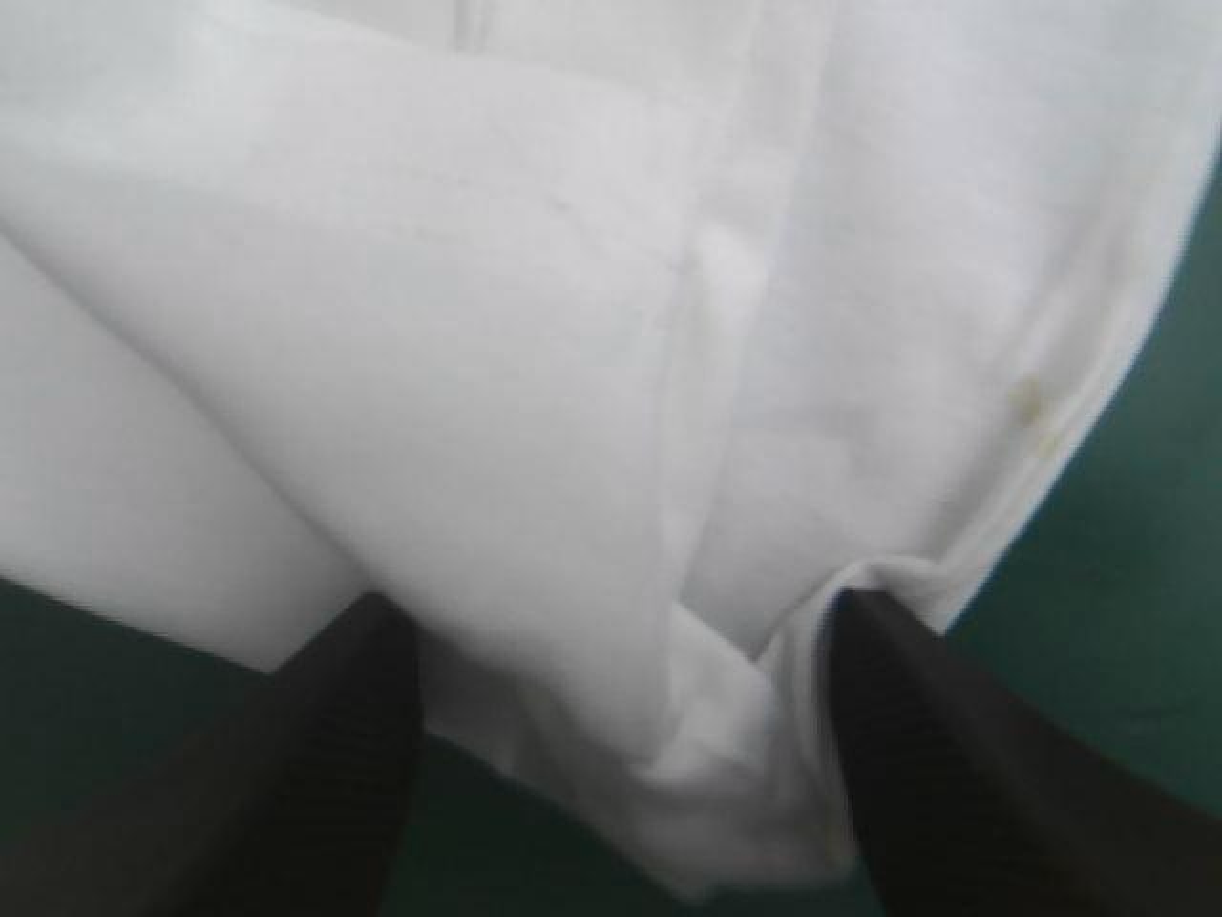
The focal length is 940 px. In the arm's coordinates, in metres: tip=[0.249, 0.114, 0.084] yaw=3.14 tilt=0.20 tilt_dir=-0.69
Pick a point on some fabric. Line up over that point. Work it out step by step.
Fabric: pixel (548, 220)
Where the gripper would land: (619, 662)
Offset right in the picture ≈ -0.010 m
Offset up in the picture ≈ 0.056 m
Picture right, in the arm's axes = (cos(yaw), sin(yaw)) = (cos(3.14), sin(3.14)) = (-1.000, 0.002)
Picture up, in the arm's axes = (-sin(yaw), cos(yaw)) = (-0.002, -1.000)
Move = offset right * picture right + offset up * picture up = -0.010 * (-1.000, 0.002) + 0.056 * (-0.002, -1.000) = (0.010, -0.056) m
New position = tip + move = (0.249, 0.114) + (0.010, -0.056) = (0.259, 0.058) m
Distance to move = sqrt(0.010^2 + (-0.056)^2) = 0.057 m
Lined up to begin with (within 0.02 m)? 0.057 >= 0.02, so no
